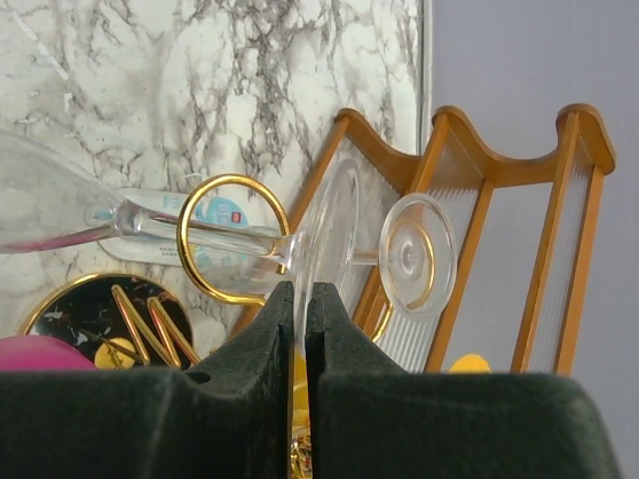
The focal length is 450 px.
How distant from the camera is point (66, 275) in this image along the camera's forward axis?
401 mm

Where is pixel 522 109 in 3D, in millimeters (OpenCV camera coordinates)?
(311, -199, 679)

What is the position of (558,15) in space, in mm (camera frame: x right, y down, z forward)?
(353, -331, 651)

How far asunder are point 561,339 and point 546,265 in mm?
84

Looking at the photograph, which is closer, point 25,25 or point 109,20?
point 25,25

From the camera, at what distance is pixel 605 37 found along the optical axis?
0.602m

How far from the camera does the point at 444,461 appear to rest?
0.100 feet

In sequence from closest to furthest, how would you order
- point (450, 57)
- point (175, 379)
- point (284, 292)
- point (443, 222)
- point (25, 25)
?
point (175, 379) < point (284, 292) < point (443, 222) < point (25, 25) < point (450, 57)

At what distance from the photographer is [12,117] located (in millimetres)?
376

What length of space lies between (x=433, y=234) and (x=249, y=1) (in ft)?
1.402

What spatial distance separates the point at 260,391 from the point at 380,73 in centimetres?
70.7

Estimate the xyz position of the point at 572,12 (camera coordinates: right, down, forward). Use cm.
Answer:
(36.6, -33.0, 63.8)

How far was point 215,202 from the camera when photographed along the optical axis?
50.1 cm

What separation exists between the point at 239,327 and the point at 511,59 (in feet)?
1.904

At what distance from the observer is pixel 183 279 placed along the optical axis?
1.557 ft

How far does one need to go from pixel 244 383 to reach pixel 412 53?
0.793 meters

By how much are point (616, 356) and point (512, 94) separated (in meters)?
0.405

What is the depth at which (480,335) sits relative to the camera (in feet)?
2.206

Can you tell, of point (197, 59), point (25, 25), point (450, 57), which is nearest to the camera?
point (25, 25)

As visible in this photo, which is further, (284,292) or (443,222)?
(443,222)

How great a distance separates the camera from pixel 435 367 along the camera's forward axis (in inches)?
19.92

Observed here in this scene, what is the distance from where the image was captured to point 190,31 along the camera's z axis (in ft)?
1.598

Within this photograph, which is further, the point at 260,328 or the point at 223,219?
the point at 223,219
